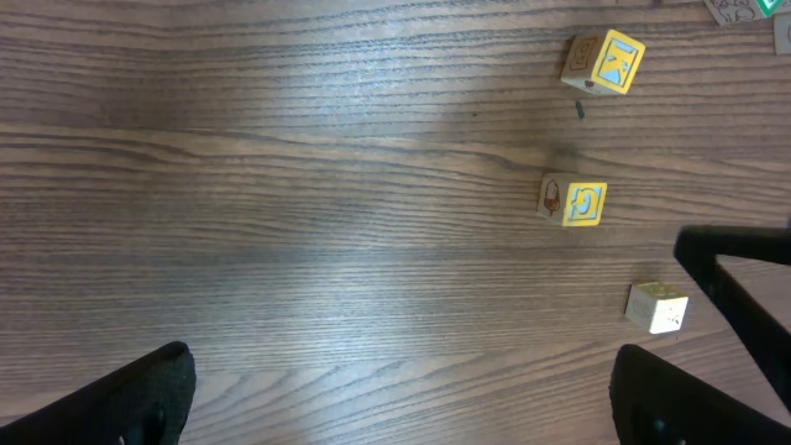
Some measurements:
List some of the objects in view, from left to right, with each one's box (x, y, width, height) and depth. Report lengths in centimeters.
wooden alphabet block: [538, 173, 69, 54]; 26.6 cm
wooden alphabet block: [561, 30, 84, 64]; 23.6 cm
wooden alphabet block: [625, 281, 63, 53]; 31.6 cm

